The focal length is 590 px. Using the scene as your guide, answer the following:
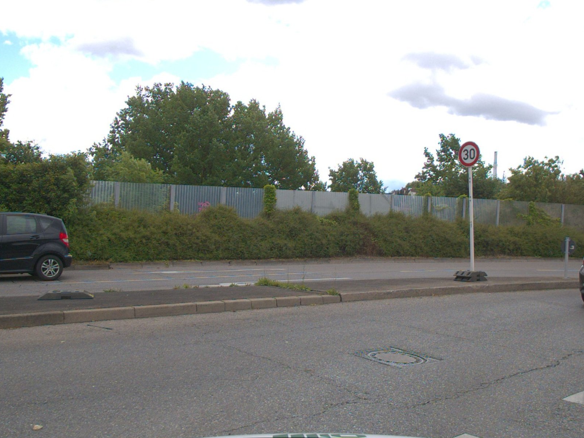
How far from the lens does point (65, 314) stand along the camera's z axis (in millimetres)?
8010

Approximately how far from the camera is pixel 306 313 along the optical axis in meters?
9.62

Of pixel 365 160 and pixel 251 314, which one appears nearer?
pixel 251 314

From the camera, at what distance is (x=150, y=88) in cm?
5961

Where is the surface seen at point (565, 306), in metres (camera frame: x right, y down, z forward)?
(5.29, 1.60, 11.45)

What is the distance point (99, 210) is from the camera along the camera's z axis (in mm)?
19237

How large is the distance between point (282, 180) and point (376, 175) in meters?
22.4

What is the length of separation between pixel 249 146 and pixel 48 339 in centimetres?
4005

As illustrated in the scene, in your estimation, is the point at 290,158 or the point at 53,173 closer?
the point at 53,173

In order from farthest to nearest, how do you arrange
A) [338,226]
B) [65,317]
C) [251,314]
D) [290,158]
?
[290,158]
[338,226]
[251,314]
[65,317]

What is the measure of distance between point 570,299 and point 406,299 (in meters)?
3.65

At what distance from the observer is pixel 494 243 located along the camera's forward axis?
26.5 meters

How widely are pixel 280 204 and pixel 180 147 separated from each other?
19606 mm

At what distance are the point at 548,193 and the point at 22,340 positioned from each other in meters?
27.7

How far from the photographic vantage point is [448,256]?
2517 cm

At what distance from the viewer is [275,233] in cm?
2209

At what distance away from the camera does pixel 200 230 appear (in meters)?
20.6

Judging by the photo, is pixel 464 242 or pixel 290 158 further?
pixel 290 158

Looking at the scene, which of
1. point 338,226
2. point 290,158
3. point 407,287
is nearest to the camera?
point 407,287

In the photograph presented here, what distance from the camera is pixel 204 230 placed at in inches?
817

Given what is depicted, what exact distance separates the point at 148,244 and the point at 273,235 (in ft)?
16.2

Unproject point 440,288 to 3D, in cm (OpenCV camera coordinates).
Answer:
(309, 138, 1232)

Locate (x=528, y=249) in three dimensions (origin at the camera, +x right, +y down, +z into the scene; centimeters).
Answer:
(1082, 135, 2707)
